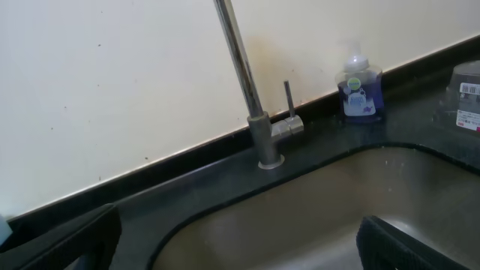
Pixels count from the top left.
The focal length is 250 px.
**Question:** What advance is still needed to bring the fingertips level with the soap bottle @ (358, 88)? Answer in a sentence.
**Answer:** Counting only the direction the gripper points, the soap bottle @ (358, 88) is ahead of the jaw tips by 384 mm.

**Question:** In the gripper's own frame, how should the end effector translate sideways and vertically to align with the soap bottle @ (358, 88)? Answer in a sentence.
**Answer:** It's 219 mm to the right and 62 mm down in the gripper's frame.

